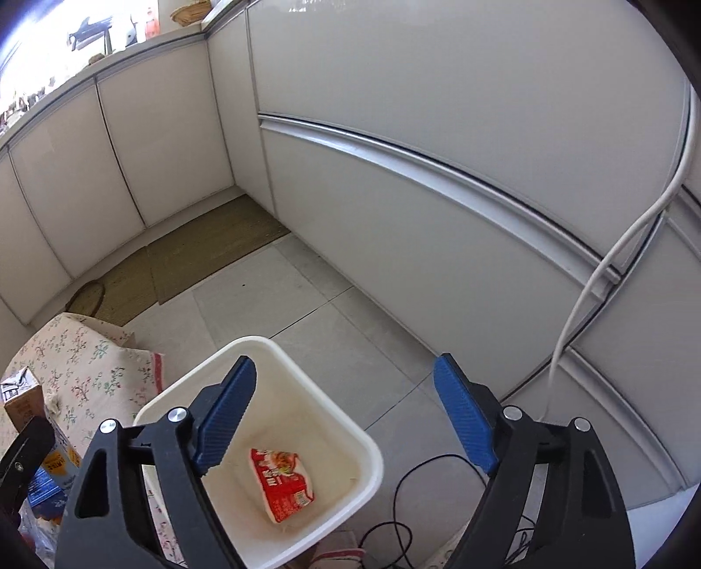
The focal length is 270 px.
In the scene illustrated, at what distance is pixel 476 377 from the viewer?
394 millimetres

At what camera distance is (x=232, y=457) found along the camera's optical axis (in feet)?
1.260

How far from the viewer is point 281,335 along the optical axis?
0.608 m

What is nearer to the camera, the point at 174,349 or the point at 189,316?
the point at 174,349

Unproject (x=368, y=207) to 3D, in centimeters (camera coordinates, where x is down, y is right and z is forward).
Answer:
(-12.8, 3.7, 41.0)

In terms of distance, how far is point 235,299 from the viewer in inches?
26.97

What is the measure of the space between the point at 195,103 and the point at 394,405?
1.075 metres

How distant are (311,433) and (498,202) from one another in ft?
1.434

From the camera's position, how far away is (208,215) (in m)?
0.975

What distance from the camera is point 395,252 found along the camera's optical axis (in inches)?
16.31

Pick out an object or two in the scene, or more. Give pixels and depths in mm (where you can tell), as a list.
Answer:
- white cord (604, 262)
- white bin (368, 451): 212 mm

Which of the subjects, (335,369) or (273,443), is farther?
(335,369)

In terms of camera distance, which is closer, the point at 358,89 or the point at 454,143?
the point at 454,143

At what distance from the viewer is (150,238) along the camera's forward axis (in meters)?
0.858

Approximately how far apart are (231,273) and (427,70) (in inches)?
28.15

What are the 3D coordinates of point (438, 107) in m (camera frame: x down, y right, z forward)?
(-0.189, 0.097, 0.222)

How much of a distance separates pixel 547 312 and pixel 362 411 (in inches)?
15.01

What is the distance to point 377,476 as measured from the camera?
0.630 feet
